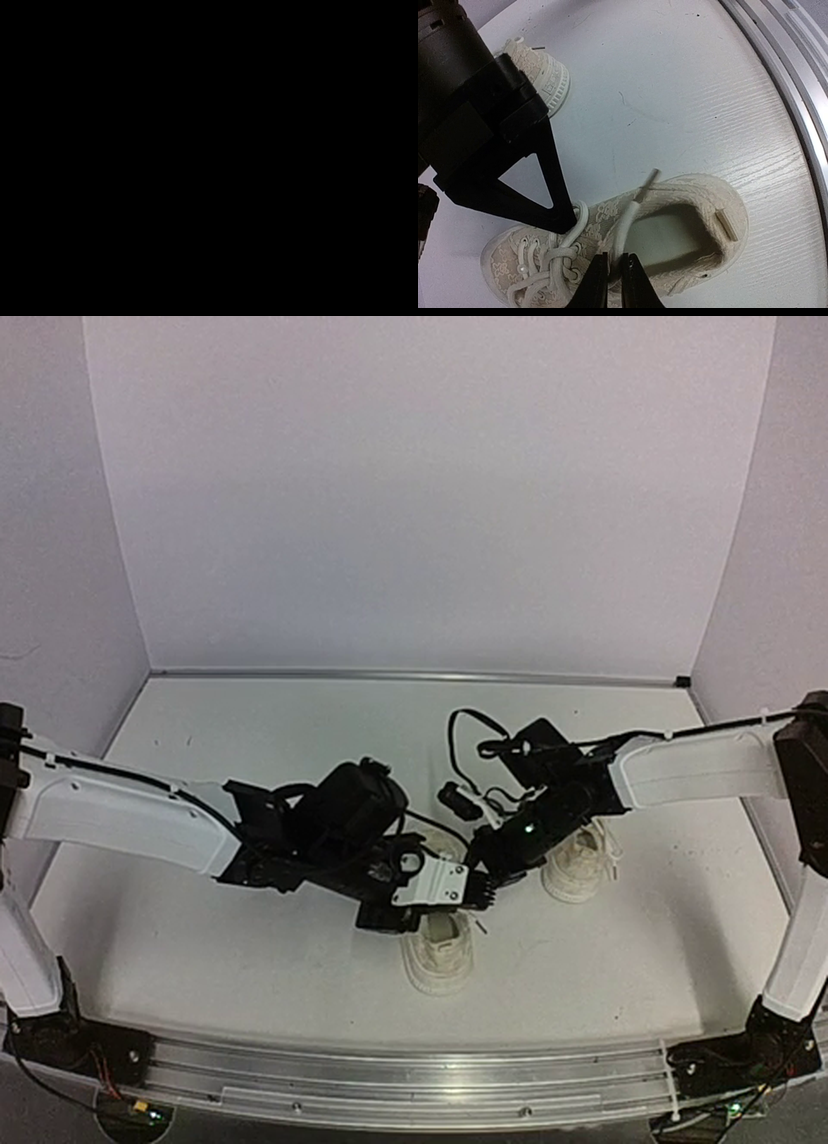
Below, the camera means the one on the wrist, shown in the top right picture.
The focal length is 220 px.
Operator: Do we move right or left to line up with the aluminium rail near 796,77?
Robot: right
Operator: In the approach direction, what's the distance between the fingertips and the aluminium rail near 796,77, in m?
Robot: 0.100
